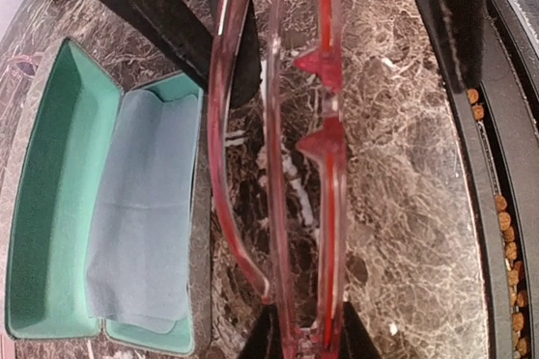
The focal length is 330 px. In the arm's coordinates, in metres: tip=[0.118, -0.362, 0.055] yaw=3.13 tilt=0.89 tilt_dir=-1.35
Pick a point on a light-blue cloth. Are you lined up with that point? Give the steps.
Light-blue cloth: at (140, 229)
Spot straight below the gripper: (337, 307)
Offset right in the picture ≈ -0.110 m
Offset up in the picture ≈ 0.037 m
Picture right, in the arm's axes = (cos(yaw), sin(yaw)) = (cos(3.13), sin(3.13)) = (-1.000, 0.012)
Picture up, in the arm's axes = (-sin(yaw), cos(yaw)) = (-0.012, -1.000)
Move = offset right · picture right + offset up · picture up = -0.110 · (-1.000, 0.012) + 0.037 · (-0.012, -1.000) = (0.110, -0.038) m
New position = tip + move = (0.118, -0.362) + (0.110, -0.038) = (0.228, -0.400) m
Length of the move = √(0.110² + (-0.038)²) = 0.116 m
Lined up (within 0.02 m)? 0.116 ≥ 0.02, so no
